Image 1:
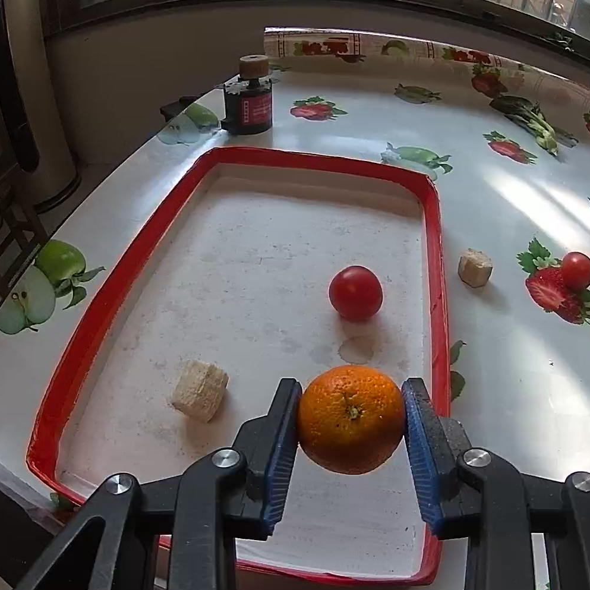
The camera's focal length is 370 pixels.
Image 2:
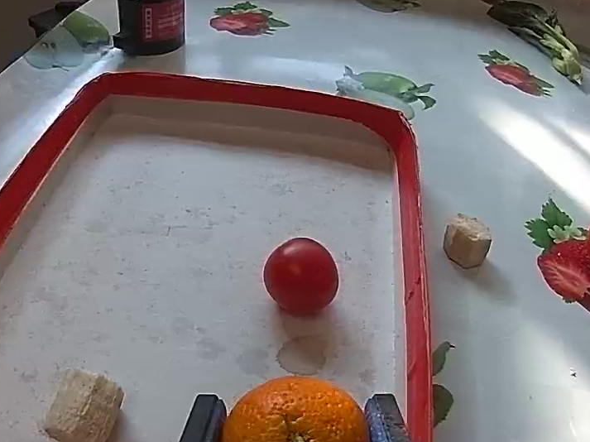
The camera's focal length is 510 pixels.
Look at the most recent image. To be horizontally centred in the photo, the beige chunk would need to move right.
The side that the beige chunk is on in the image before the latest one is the left.
